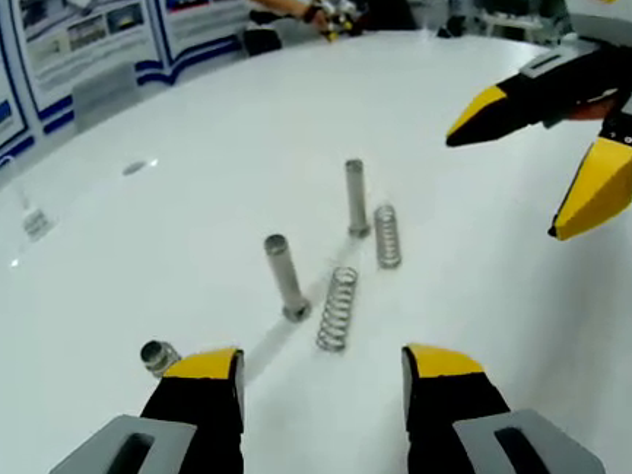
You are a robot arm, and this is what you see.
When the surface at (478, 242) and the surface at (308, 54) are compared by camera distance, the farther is the surface at (308, 54).
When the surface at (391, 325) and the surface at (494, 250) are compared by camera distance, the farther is the surface at (494, 250).
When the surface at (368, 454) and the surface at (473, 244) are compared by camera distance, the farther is the surface at (473, 244).
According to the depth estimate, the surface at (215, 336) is 7.0 in from the camera.
